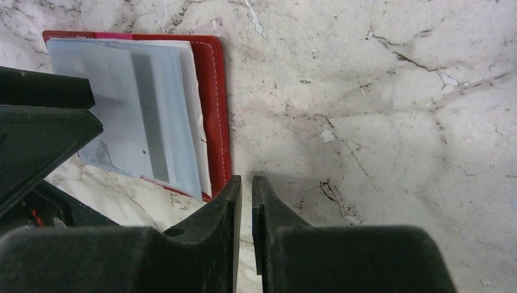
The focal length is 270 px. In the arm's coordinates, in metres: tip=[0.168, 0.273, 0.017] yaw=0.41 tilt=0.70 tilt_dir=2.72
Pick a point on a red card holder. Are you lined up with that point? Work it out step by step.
Red card holder: pixel (207, 46)
Where the gripper would land if lowered straight down: (253, 176)
Offset right in the image ≈ -0.020 m
Offset up in the image ≈ 0.072 m
Image right, in the arm's axes = (cos(yaw), sin(yaw)) = (cos(0.41), sin(0.41)) = (0.917, 0.399)
Image up, in the arm's axes = (-sin(yaw), cos(yaw)) = (-0.399, 0.917)
Move = offset right × image right + offset up × image up = -0.020 × (0.917, 0.399) + 0.072 × (-0.399, 0.917) = (-0.047, 0.058) m
Goal = tip + move = (0.168, 0.273) + (-0.047, 0.058) = (0.121, 0.331) m
Length of the move = √((-0.047)² + 0.058²) = 0.075 m
Lined up (within 0.02 m)? 0.075 ≥ 0.02, so no
